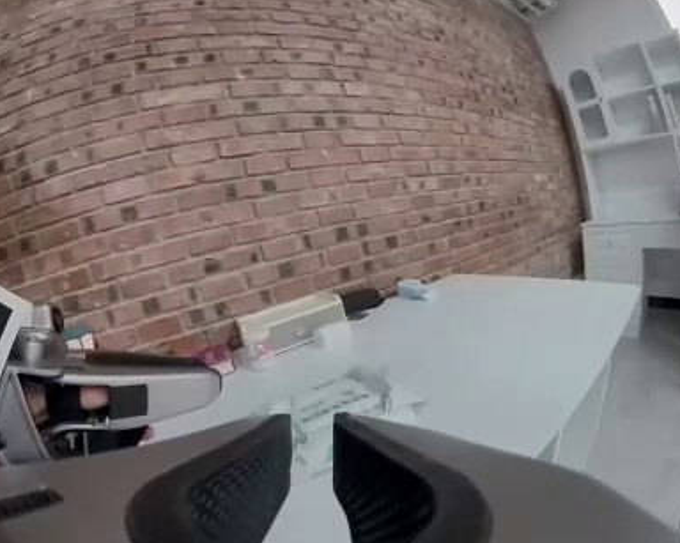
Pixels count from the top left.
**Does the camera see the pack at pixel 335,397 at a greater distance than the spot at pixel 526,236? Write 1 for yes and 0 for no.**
0

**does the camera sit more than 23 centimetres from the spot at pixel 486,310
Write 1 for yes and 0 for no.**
1

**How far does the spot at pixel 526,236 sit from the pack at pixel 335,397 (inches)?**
Roughly 58.7 inches.

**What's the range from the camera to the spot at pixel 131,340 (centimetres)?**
About 53.2 centimetres from the camera.

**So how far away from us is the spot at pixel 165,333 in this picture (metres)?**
Around 0.572 metres.

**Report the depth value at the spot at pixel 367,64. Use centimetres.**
84.0 centimetres or so.

